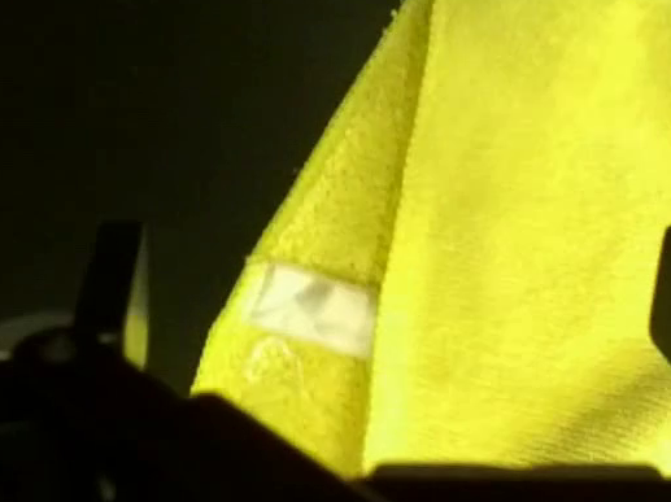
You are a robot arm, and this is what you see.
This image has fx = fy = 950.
Prompt: how wide would u say the white tag at (314,308) is
I need it in cm. Round it. Leave out the unit.
Response: 2

Prompt: I'm curious how long the white tag at (314,308) is. I need it in cm. Round it. Leave out the unit.
Response: 4

